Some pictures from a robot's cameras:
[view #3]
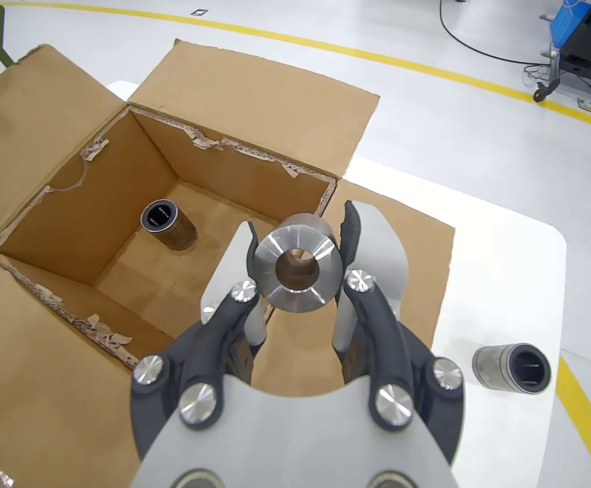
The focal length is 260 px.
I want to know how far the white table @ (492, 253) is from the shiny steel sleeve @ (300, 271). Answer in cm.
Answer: 40.3
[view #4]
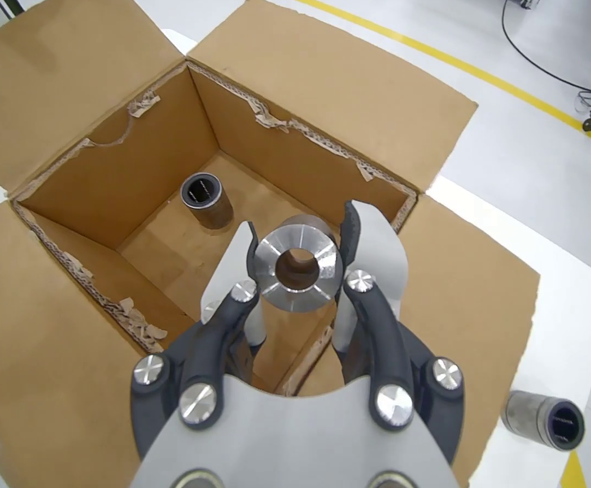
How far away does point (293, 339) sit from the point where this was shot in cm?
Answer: 32.6
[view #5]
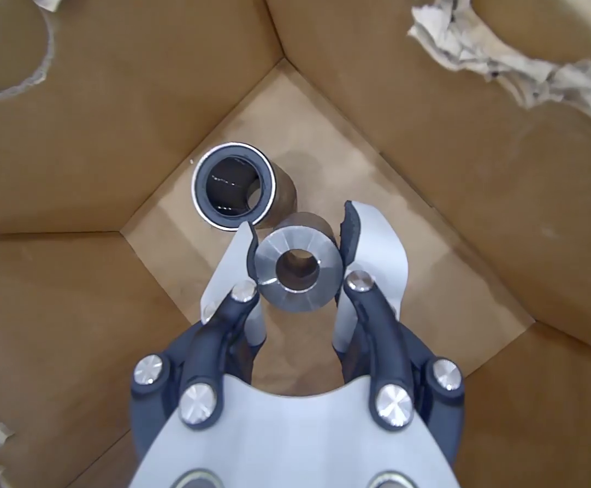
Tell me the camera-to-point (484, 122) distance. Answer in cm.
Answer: 7.9
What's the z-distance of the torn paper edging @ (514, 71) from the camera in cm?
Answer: 5.6
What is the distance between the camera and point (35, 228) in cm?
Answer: 17.0
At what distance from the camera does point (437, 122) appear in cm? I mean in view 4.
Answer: 23.4
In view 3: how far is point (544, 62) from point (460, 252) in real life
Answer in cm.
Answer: 226.8
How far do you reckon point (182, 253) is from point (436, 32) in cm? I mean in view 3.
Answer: 243.7
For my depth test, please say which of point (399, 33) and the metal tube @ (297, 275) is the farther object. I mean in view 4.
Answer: point (399, 33)
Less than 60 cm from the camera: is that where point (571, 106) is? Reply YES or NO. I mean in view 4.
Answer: NO
